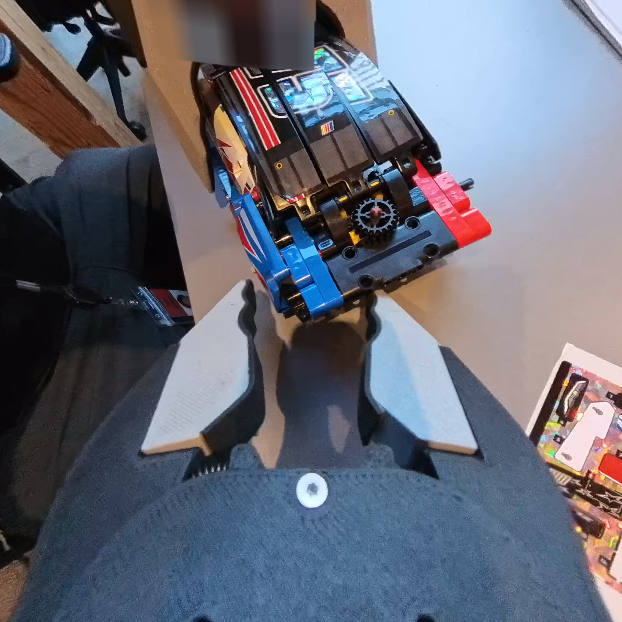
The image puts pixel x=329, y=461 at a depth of 0.144 metres.
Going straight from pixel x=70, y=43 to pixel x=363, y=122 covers 2.331 metres.
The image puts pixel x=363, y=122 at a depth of 0.119 metres.
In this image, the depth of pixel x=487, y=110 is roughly 0.190 metres.
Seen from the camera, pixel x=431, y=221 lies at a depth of 0.120 metres.
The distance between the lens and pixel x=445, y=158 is 0.184 metres.
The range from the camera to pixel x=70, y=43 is 1.431 metres.
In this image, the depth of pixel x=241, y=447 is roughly 0.060 metres.
